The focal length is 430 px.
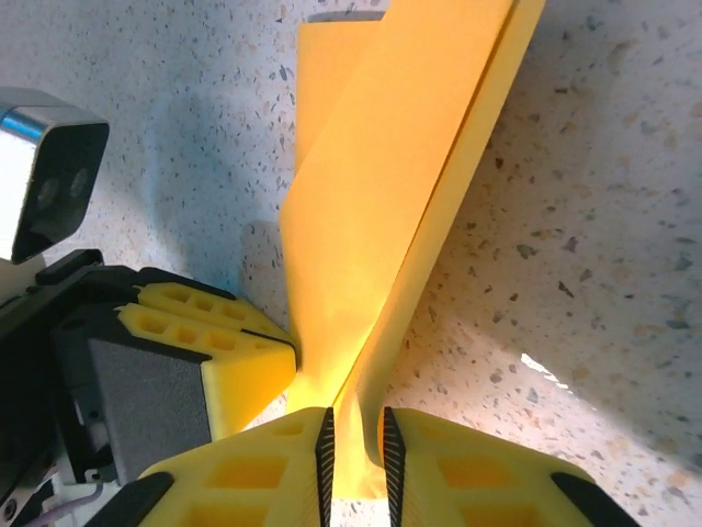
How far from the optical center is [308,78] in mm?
132

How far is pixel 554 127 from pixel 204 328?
0.403 ft

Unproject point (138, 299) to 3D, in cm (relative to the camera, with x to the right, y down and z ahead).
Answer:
(-7.7, 1.1, 15.5)

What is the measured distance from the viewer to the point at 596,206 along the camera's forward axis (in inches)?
3.43

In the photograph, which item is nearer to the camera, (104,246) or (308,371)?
(308,371)

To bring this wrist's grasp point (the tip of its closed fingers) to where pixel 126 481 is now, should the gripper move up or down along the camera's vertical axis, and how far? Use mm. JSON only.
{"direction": "down", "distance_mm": 38}

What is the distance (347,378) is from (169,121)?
14.9 centimetres

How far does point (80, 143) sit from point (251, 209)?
6.1cm

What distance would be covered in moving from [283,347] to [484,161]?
97mm

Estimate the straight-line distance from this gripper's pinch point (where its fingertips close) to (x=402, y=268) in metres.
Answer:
0.044

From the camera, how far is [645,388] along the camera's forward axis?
88 millimetres

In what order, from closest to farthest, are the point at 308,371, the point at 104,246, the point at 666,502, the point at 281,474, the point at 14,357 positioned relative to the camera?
the point at 281,474
the point at 666,502
the point at 14,357
the point at 308,371
the point at 104,246

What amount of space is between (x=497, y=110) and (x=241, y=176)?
4.33 inches

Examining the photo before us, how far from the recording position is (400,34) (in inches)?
4.11

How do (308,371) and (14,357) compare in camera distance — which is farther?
(308,371)

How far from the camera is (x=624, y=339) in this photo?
0.088 metres

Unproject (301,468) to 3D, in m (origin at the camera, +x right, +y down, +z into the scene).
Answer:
(-0.008, 0.030, 0.063)

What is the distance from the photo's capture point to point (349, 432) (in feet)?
0.451

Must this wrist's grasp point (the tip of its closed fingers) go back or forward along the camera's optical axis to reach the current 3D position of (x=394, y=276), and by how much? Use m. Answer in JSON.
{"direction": "forward", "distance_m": 0.028}

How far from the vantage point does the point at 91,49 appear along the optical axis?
25.1cm

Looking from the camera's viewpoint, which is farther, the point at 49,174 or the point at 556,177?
the point at 49,174

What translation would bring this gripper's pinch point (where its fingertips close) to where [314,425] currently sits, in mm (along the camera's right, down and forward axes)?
(-8, -6, -14)

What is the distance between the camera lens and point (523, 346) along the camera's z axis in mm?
104

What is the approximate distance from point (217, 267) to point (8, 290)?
3.08 inches

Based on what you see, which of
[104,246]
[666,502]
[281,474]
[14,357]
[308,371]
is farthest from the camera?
[104,246]

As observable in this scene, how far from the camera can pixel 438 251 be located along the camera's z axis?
11.0cm

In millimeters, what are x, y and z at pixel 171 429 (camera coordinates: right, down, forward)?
(-59, 53, 139)
